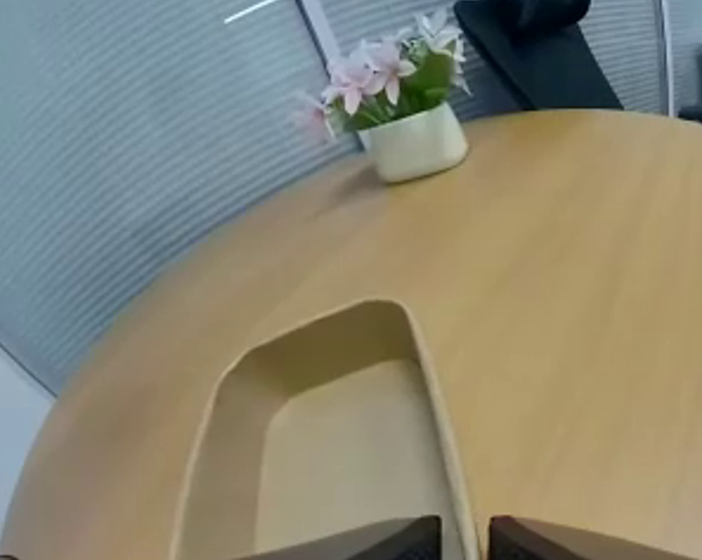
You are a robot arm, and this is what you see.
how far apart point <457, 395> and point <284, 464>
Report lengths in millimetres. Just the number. 87
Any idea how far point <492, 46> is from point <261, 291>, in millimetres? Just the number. 535
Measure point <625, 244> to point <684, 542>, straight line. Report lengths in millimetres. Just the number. 177
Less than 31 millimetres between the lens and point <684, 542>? No.
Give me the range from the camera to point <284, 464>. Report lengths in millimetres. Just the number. 156
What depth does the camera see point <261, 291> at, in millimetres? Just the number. 375
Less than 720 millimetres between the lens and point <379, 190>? Yes.
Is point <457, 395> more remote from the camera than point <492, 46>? No.
